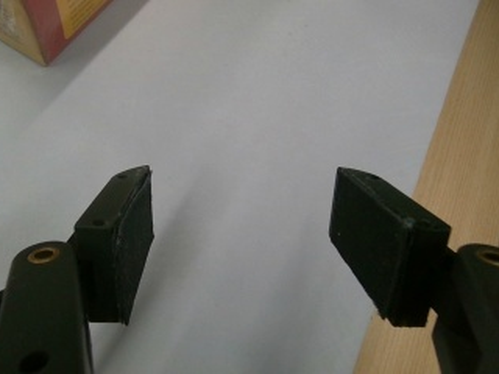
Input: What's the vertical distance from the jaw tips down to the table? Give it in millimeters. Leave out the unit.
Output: 47
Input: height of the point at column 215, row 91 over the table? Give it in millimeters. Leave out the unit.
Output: 0
